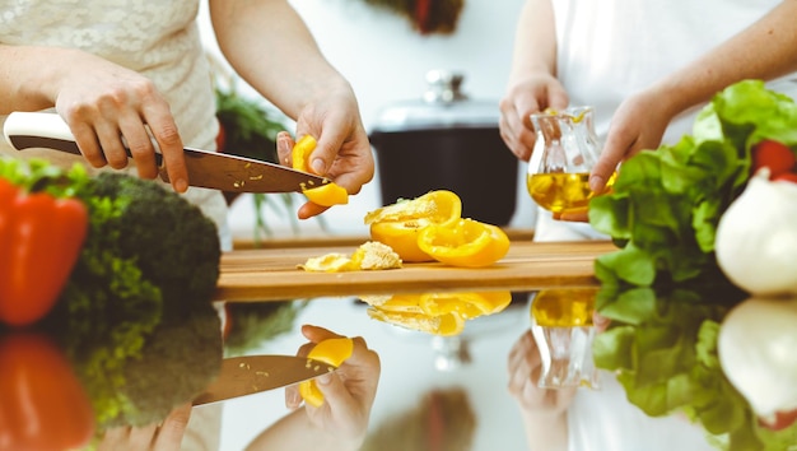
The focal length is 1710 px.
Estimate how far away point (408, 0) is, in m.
3.241
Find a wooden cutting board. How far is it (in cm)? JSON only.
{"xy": [406, 279], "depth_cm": 149.1}
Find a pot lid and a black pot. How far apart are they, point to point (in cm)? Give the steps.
Pot lid: at (438, 107), depth ≈ 277.3 cm
Black pot: at (447, 150), depth ≈ 272.4 cm
Gap across the image ≈ 7.3 cm
Depth gap = 277.3 - 272.4 = 4.9 cm
Distance = √(gap across the image² + depth gap²) = √(7.3² + 4.9²) = 8.8 cm
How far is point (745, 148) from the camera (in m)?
1.402
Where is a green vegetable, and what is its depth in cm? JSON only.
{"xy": [154, 236], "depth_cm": 136.1}
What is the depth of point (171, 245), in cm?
136.8
